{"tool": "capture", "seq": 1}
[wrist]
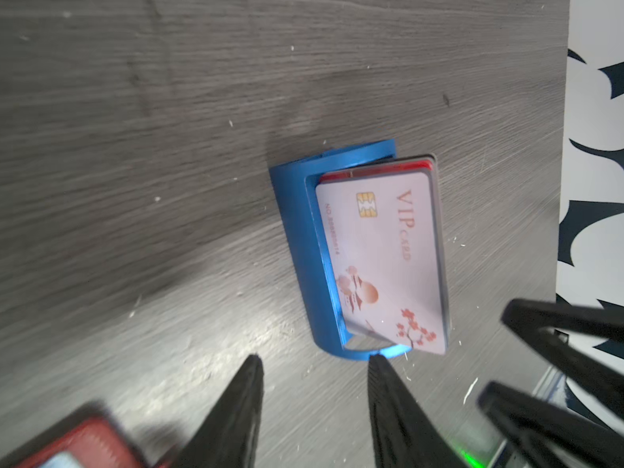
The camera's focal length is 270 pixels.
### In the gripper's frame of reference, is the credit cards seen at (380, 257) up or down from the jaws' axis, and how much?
1.7 centimeters up.

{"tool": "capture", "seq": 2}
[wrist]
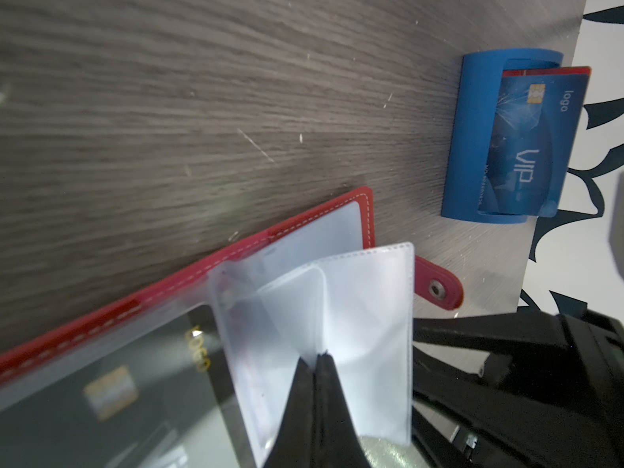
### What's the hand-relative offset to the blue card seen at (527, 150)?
14.4 centimeters to the right, 5.0 centimeters up and 11.2 centimeters forward, relative to the hand.

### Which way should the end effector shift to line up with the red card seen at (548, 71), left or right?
For the red card seen at (548, 71), it's right.

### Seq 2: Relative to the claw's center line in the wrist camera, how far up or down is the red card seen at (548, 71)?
9.3 centimeters up in the tool frame.

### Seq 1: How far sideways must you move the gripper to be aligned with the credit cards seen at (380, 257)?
Should be 3.5 centimeters to the right.

